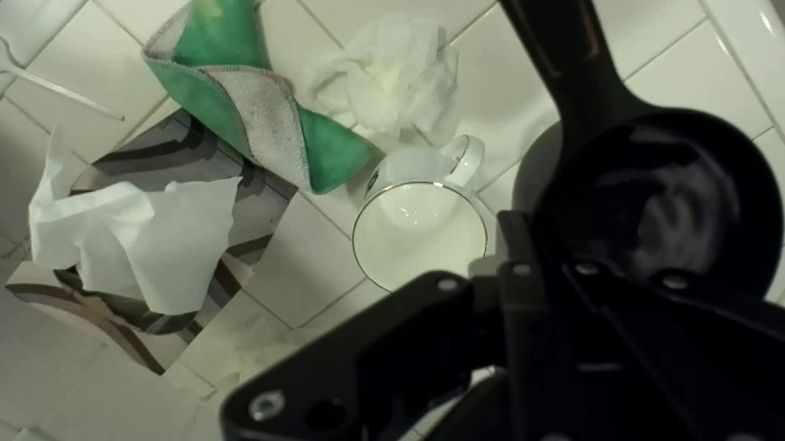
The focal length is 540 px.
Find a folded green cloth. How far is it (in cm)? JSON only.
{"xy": [223, 36], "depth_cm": 39.3}
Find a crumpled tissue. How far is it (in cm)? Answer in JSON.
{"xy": [391, 76], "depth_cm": 40.2}
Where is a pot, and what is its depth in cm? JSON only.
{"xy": [661, 200], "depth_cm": 18.6}
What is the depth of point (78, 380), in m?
0.481
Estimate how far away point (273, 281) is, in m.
0.503
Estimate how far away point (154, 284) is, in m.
0.289
